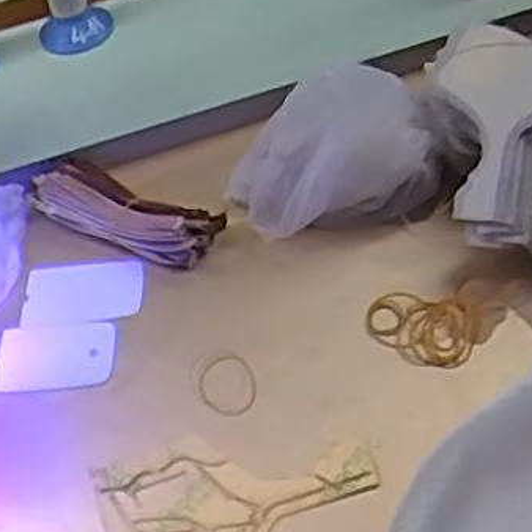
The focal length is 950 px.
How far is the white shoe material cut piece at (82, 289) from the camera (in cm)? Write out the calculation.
Edges: (24, 300), (143, 289)
True size ≈ 8.9 cm
Size in the image = sqrt((143 - 24)^2 + (300 - 289)^2) = 120 px
Distance from the camera = focal length * true size / size in the image = 950 * 8.9 / 120 = 70.5 cm
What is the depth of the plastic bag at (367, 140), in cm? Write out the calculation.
Edges: (239, 161), (477, 160)
True size ≈ 17.3 cm
Size in the image = sqrt((477 - 239)^2 + (161 - 160)^2) = 238 px
Distance from the camera = focal length * true size / size in the image = 950 * 17.3 / 238 = 69.1 cm
